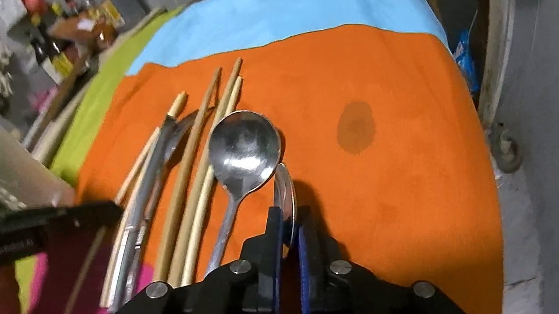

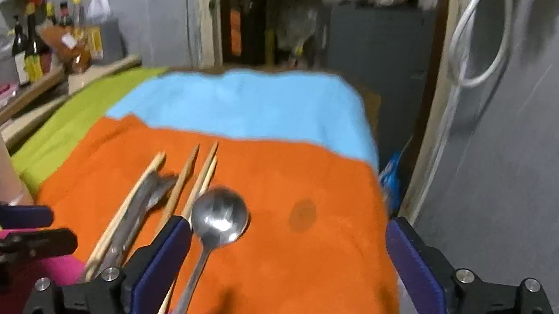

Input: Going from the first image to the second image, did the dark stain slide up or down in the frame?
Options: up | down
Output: down
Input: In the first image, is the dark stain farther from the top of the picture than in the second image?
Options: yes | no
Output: no
